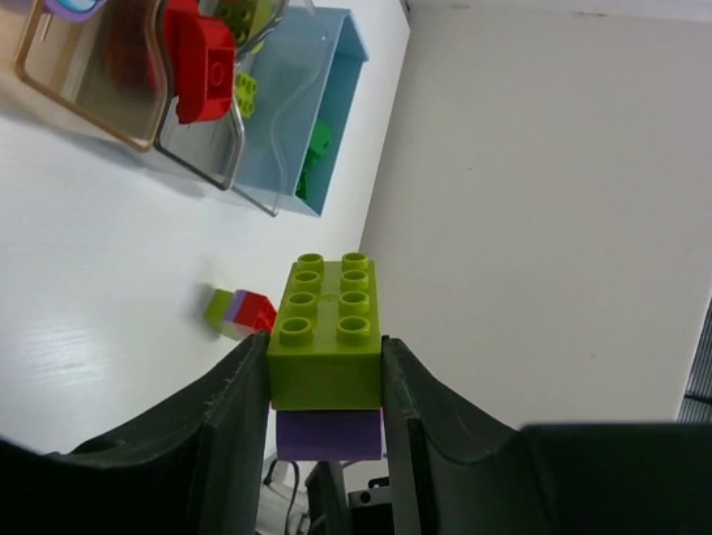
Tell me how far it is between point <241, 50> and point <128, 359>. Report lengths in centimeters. 23.7 centimeters
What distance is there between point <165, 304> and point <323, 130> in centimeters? 20.6 centimeters
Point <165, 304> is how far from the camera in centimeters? 40.6 centimeters
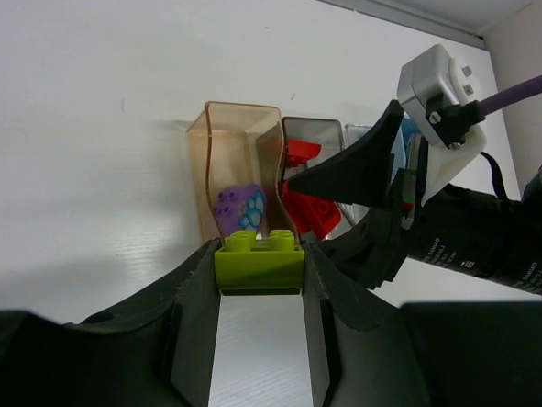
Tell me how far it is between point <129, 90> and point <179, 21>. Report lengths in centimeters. 10.4 centimeters
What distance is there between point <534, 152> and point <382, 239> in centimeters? 74.6 centimeters
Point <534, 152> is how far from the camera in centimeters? 73.6 centimeters
